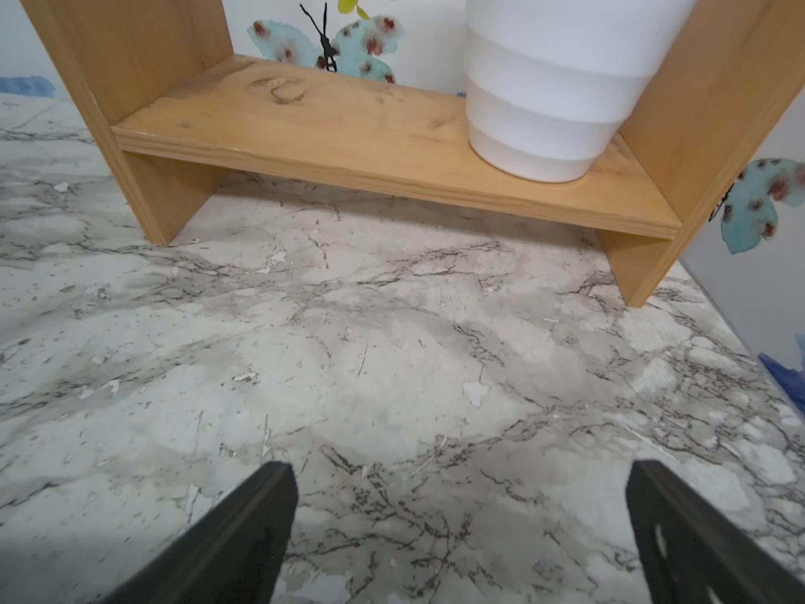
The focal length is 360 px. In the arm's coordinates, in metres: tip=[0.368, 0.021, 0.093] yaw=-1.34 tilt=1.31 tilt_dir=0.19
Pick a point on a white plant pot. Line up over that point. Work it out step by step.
White plant pot: at (573, 24)
Going straight down, the gripper lands at: (422, 569)
Gap right in the picture ~ 0.046 m
Gap up in the picture ~ 0.174 m
Picture right, in the arm's axes = (cos(yaw), sin(yaw)) = (cos(-1.34), sin(-1.34)) = (0.229, -0.973)
Picture up, in the arm's axes = (-sin(yaw), cos(yaw)) = (0.973, 0.229)
Move = gap right * picture right + gap up * picture up = 0.046 * (0.229, -0.973) + 0.174 * (0.973, 0.229) = (0.180, -0.005) m
New position = tip + move = (0.368, 0.021) + (0.180, -0.005) = (0.548, 0.016) m
Distance to move = sqrt(0.180**2 + (-0.005)**2) = 0.180 m
Lined up before moving (within 0.02 m)? 0.180 >= 0.02, so no
